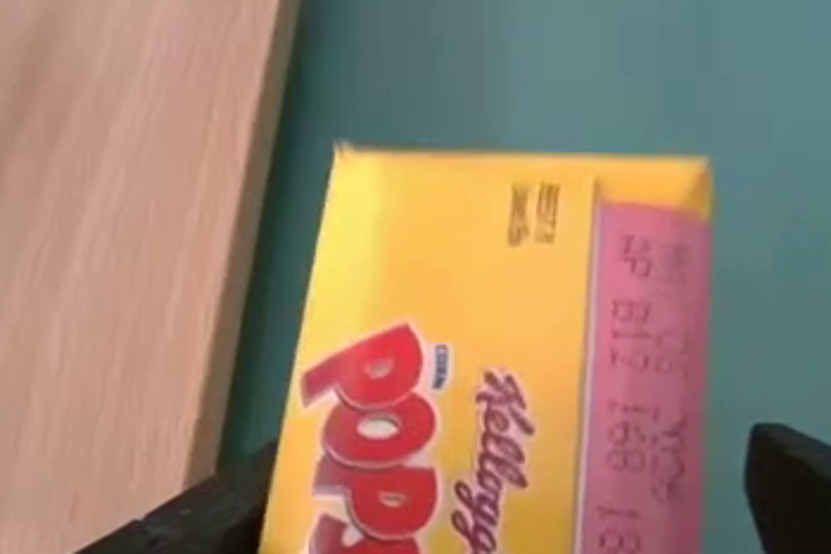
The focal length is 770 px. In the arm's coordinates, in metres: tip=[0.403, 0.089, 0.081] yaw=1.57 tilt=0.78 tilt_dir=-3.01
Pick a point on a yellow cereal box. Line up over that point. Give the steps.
Yellow cereal box: at (468, 362)
Spot straight below the gripper: (545, 455)
Error right in the picture ≈ -0.005 m
Error up in the picture ≈ -0.001 m
Picture right, in the arm's axes = (cos(yaw), sin(yaw)) = (cos(1.57), sin(1.57)) = (0.001, 1.000)
Picture up, in the arm's axes = (-sin(yaw), cos(yaw)) = (-1.000, 0.001)
Move = error right × picture right + error up × picture up = -0.005 × (0.001, 1.000) + (-0.001) × (-1.000, 0.001) = (0.001, -0.005) m
Target = tip + move = (0.403, 0.089) + (0.001, -0.005) = (0.404, 0.084) m
Length of the move = √(0.001² + (-0.005)²) = 0.005 m
Lined up before moving (within 0.02 m)? 0.005 < 0.02, so yes
